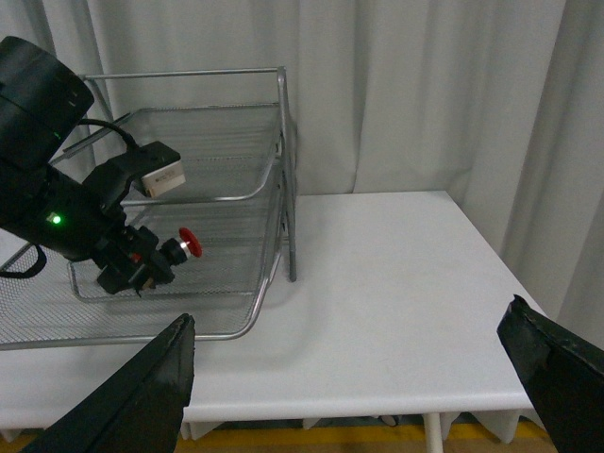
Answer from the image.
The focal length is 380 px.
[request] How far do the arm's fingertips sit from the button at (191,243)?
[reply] ~12.8in.
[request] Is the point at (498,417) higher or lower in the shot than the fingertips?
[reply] Lower.
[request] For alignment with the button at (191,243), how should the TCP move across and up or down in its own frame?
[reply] 5.0in left and 5.6in down.
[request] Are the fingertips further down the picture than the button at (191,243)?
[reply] Yes.
